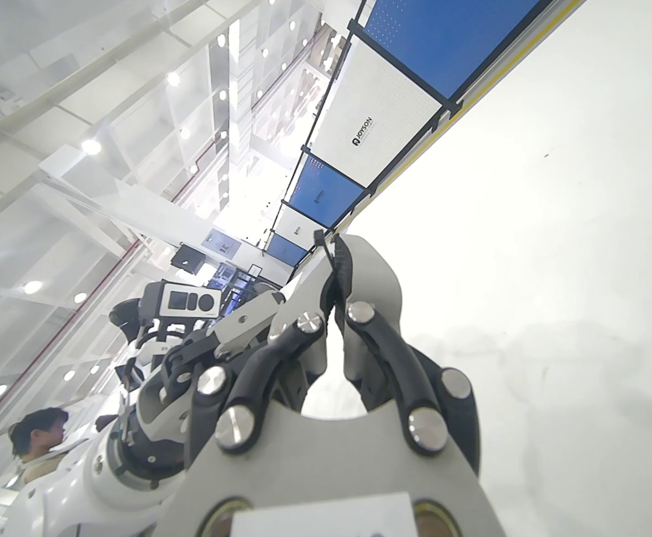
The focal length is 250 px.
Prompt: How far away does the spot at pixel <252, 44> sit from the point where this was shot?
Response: 427.4 cm

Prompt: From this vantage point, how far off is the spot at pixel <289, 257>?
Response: 456.8 cm

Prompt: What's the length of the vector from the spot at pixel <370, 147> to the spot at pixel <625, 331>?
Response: 264.6 cm

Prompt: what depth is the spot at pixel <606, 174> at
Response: 13.2 cm

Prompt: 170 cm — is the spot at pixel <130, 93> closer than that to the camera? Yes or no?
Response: no

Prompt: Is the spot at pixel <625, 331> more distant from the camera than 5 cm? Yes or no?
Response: yes

